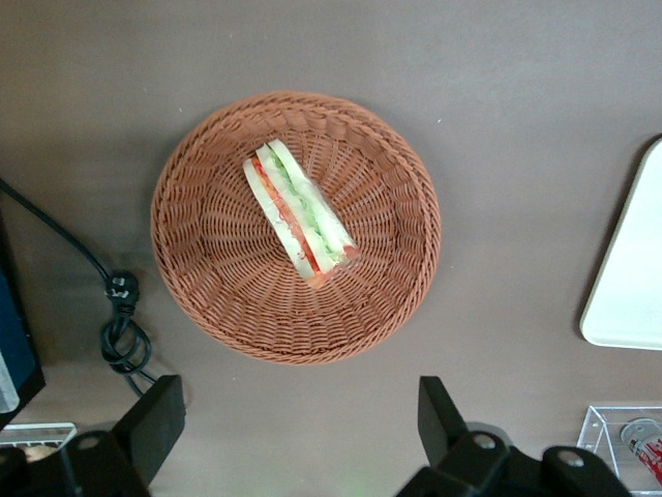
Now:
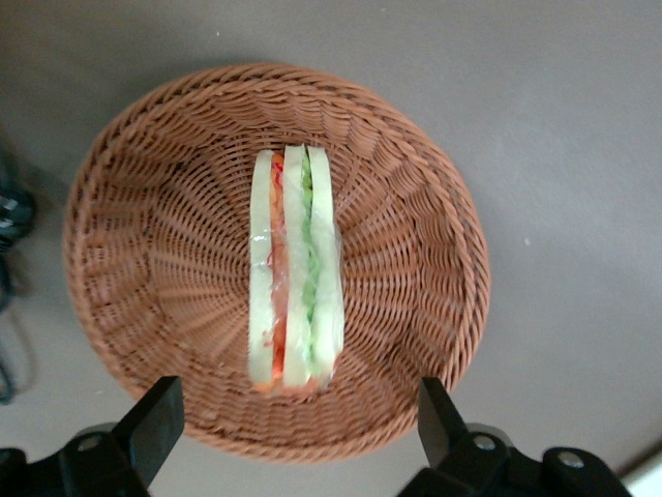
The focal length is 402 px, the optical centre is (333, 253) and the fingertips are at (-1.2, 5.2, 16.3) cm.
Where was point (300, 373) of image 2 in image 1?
[328, 263]
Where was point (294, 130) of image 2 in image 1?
[256, 139]
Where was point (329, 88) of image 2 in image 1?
[259, 103]
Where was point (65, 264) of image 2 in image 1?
[173, 294]
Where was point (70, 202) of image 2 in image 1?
[156, 255]
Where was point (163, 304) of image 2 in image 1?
[241, 293]
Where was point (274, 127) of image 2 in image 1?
[243, 144]
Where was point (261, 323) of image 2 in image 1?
[293, 249]
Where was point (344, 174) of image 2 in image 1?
[300, 147]
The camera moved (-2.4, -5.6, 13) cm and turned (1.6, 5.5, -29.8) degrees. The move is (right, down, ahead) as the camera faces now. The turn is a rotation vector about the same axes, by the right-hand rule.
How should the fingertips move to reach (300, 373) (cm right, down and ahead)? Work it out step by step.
Same point in image 1: (328, 263)
Lens distortion: small
Without the rotation = (328, 263) rotated by (-1.6, -5.5, 29.8) degrees = (284, 260)
Shift in y = 260 - 373 = -113 px
Pixels from centre = 260 - 253 = 7 px
Depth = (focal length * move down - pixels from centre * move ahead) / shift = (402 * (-5.6) - 7 * 13) / (-113) = (-2251.2 - 91) / (-113) = -2342.2 / (-113) = 20.7 cm
Right of the camera = (x - centre x) * depth / focal length = (300 - 333) * 20.7 / 402 = -1.7 cm
Down from the camera = (y - centre y) * depth / focal length = (373 - 253) * 20.7 / 402 = 6.2 cm
From the fingertips = (right, down, depth) - fingertips = (-1.7, 6.2, 20.7) - (-1.2, 5.2, 16.3) = (-0.5, 1.0, 4.4) cm
Would the fingertips close on that exact spot? no
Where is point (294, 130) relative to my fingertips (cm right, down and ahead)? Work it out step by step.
Same point in image 1: (256, 139)
Lens distortion: small, but the parallax is too slight for a reliable depth
Estimated depth ~ 27.7 cm
Right of the camera = (x - centre x) * depth / focal length = (294 - 333) * 27.7 / 402 = -2.7 cm
Down from the camera = (y - centre y) * depth / focal length = (130 - 253) * 27.7 / 402 = -8.5 cm
From the fingertips = (right, down, depth) - fingertips = (-2.7, -8.5, 27.7) - (-1.2, 5.2, 16.3) = (-1.5, -13.7, 11.4) cm
Would the fingertips close on that exact spot? no
